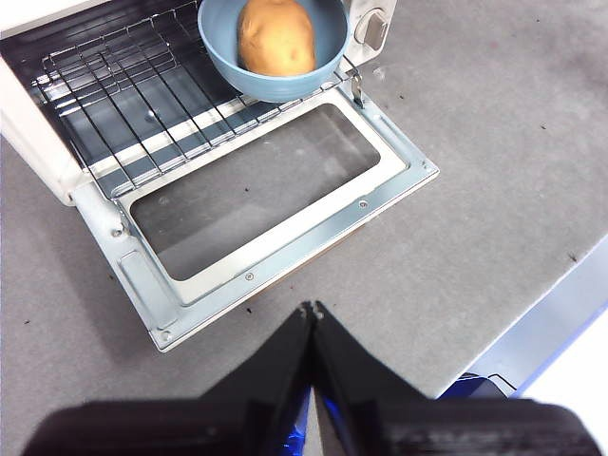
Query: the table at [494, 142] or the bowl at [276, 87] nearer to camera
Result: bowl
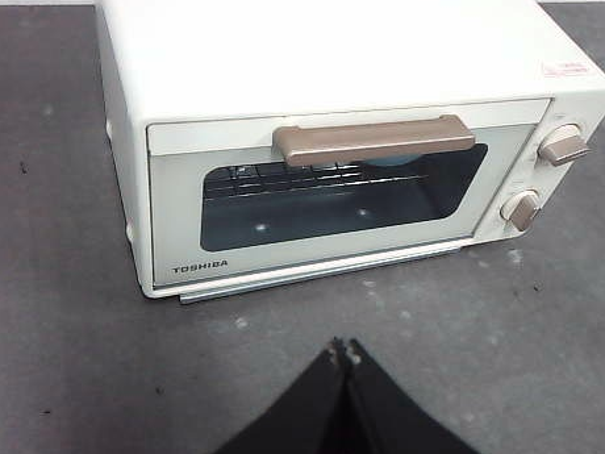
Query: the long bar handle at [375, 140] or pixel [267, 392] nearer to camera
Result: long bar handle at [375, 140]
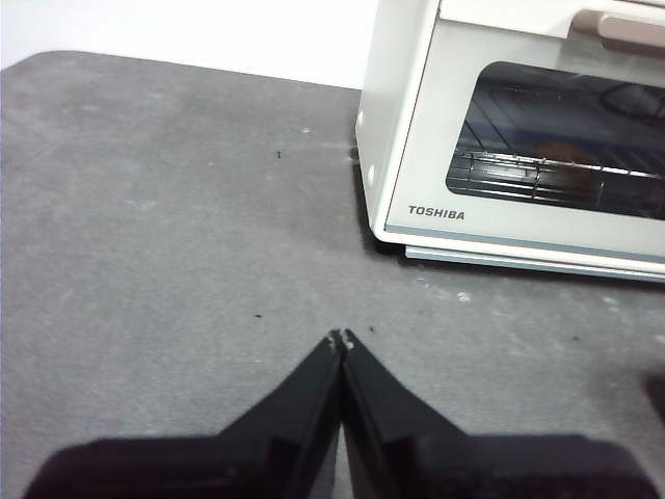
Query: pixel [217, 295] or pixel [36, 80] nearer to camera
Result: pixel [217, 295]
